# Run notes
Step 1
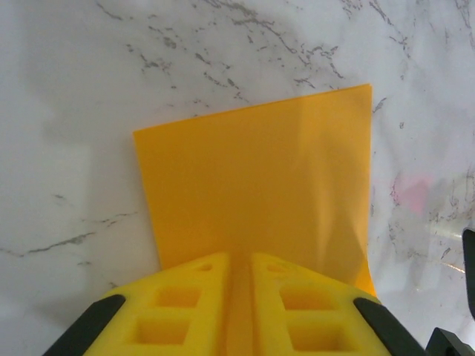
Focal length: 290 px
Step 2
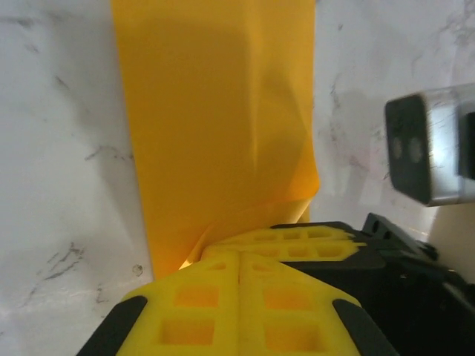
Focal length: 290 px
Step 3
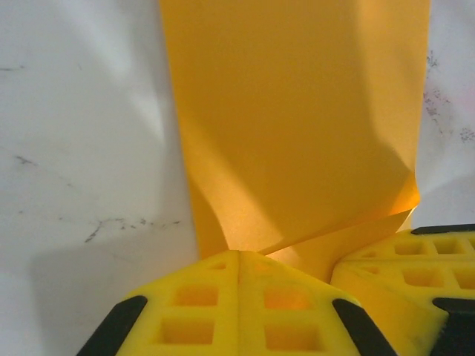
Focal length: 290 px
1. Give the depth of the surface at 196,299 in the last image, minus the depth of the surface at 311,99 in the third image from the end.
-2.7 centimeters
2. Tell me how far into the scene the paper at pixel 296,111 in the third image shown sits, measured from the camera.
9.0 centimeters
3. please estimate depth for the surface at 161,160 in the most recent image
7.6 centimeters
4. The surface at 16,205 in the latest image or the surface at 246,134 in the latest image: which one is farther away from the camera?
The surface at 246,134 in the latest image
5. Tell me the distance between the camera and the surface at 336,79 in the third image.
9.4 centimeters
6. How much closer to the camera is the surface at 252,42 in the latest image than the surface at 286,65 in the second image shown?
5.7 centimeters
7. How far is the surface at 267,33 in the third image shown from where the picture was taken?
8.0 centimeters
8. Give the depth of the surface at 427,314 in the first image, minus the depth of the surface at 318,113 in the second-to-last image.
5.3 centimeters
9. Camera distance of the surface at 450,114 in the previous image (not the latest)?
9.4 centimeters
